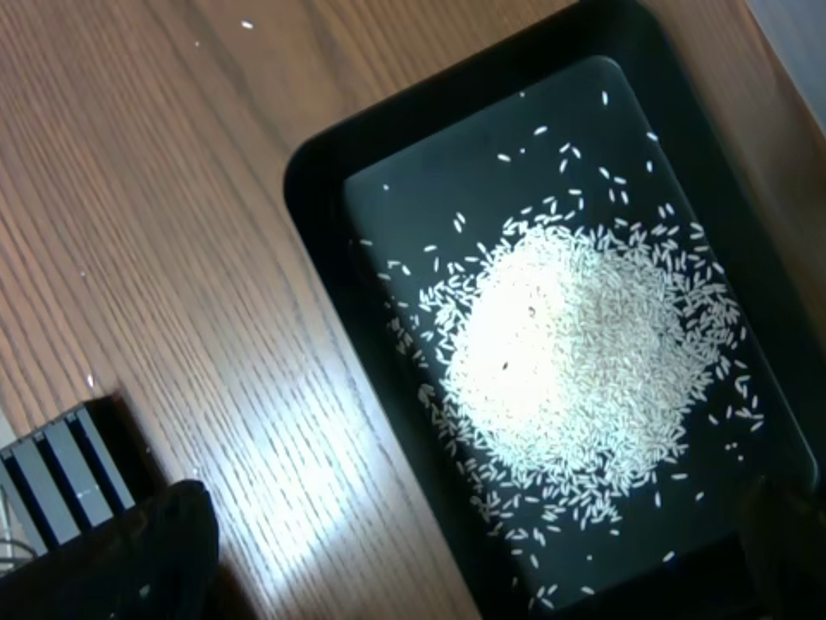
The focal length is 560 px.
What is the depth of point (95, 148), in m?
0.301
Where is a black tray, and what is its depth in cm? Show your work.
Pixel: (398, 169)
Edge pixels: (398, 435), (772, 252)
Size in pixels = √((772 - 398)² + (435 - 252)²) = 416 px
Real size ≈ 19.7 cm
Distance = focal length × real size / size in pixels = 560 × 19.7 / 416 = 26.5 cm
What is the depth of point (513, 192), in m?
0.283
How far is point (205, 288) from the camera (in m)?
0.297
